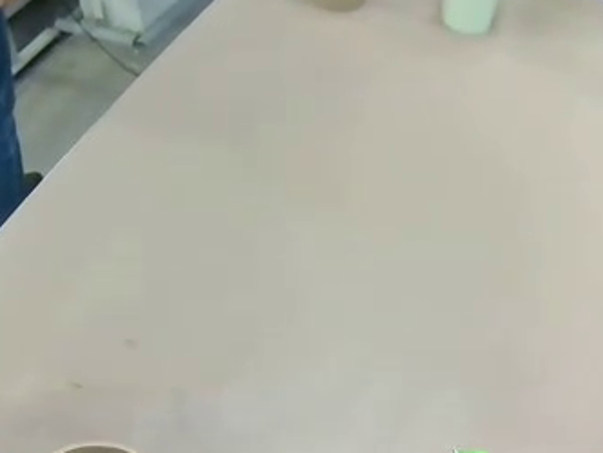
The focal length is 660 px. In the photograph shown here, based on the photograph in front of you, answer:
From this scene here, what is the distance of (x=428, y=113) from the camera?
2.395ft

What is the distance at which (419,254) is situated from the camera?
0.602 m

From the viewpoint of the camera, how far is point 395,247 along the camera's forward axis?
23.82 inches

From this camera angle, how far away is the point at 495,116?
2.405ft

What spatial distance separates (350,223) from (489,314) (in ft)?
0.508

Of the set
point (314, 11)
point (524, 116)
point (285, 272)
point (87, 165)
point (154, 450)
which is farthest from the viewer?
point (314, 11)

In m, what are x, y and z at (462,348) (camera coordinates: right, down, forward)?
(0.138, 0.101, 0.541)

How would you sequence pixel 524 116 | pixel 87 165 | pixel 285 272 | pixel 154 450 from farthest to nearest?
pixel 524 116 > pixel 87 165 > pixel 285 272 > pixel 154 450

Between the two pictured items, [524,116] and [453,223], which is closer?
[453,223]

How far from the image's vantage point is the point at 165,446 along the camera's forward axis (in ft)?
1.546

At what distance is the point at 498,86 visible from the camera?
0.771 metres

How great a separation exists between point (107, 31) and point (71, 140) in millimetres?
610

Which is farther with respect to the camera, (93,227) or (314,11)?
(314,11)

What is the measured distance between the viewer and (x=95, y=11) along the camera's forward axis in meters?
2.307

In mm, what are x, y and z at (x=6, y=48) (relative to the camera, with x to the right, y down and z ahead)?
(-608, -389, 1256)

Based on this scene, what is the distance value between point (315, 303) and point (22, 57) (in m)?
2.027

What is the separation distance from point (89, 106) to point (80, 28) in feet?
1.569

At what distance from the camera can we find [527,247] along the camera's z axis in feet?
2.017

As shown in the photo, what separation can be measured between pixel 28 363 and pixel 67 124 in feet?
5.402

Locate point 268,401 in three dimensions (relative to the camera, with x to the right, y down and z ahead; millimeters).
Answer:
(-24, 136, 501)

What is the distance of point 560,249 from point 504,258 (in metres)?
0.065

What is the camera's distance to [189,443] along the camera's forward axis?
1.560 feet

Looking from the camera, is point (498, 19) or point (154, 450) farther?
point (498, 19)
